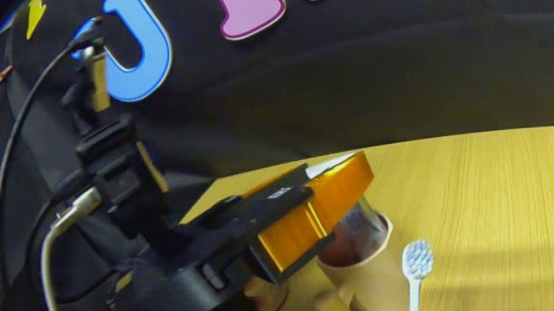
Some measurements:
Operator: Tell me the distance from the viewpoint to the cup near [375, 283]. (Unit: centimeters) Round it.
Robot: 24 cm
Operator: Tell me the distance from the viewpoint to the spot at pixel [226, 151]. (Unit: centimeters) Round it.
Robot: 80 cm
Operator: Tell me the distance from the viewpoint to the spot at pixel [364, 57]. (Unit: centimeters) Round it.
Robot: 47 cm
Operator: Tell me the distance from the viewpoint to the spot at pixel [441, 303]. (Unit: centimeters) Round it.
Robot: 25 cm
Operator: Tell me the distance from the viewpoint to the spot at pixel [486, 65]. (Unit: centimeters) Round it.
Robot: 39 cm
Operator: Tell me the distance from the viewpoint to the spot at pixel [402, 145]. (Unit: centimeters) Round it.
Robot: 58 cm
